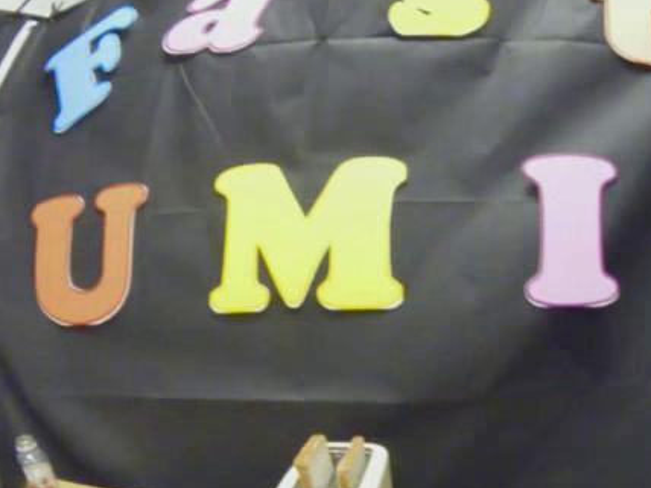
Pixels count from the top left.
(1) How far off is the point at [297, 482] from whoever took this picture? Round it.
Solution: 57 cm
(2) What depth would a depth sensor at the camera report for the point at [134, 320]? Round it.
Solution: 95 cm
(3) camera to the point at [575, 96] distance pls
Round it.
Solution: 85 cm
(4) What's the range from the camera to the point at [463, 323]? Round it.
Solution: 82 cm
